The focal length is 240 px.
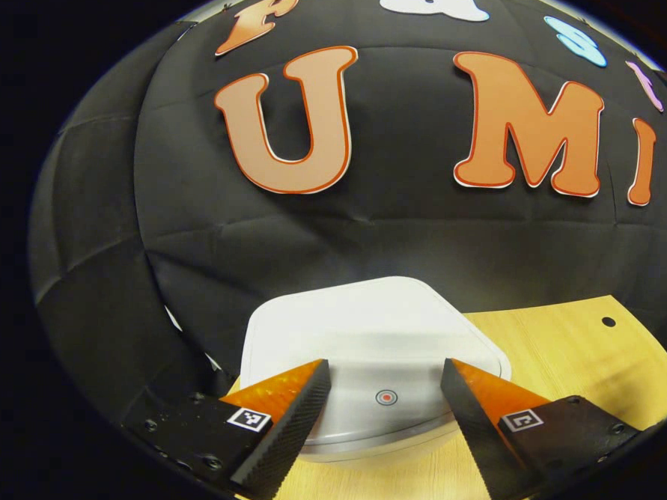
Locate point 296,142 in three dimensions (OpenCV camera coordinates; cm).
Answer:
(-7.5, -21.8, 39.5)

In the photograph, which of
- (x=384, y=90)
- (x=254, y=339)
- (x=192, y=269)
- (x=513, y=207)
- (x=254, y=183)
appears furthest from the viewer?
(x=192, y=269)

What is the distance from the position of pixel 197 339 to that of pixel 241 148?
0.706 meters

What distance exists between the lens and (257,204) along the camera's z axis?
500 mm

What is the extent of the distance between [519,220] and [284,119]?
51.2 centimetres

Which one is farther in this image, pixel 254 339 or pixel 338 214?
pixel 338 214

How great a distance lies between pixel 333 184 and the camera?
0.424 m

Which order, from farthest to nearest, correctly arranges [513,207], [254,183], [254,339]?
[254,183] > [513,207] > [254,339]

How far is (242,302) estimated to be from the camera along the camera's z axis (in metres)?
0.671

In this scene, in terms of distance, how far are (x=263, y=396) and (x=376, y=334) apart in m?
0.145

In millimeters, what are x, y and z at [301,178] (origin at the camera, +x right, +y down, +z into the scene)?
(-64, -149, 427)

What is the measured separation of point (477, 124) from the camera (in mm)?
300

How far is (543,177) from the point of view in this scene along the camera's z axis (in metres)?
0.307

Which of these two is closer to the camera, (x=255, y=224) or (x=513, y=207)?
(x=513, y=207)

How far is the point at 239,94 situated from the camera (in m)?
0.359

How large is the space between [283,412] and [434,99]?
18.34 inches

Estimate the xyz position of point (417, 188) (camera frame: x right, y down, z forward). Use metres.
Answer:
(0.144, -0.126, 0.393)

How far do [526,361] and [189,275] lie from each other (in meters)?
0.902

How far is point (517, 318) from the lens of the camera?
0.495m

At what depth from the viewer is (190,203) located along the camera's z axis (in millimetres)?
496

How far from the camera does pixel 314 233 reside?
510 mm

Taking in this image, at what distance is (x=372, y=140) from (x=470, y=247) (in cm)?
31.2

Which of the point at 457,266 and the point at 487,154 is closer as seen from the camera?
the point at 487,154
